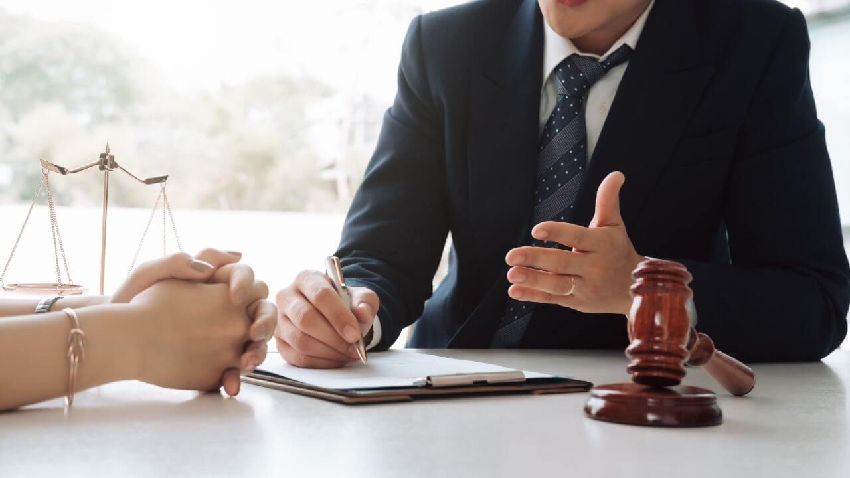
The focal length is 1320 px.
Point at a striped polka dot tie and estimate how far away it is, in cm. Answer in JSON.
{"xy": [559, 168], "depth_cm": 163.6}
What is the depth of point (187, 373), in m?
1.096
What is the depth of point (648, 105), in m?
1.606
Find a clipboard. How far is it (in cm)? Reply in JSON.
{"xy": [425, 385], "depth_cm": 113.0}
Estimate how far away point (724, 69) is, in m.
1.611
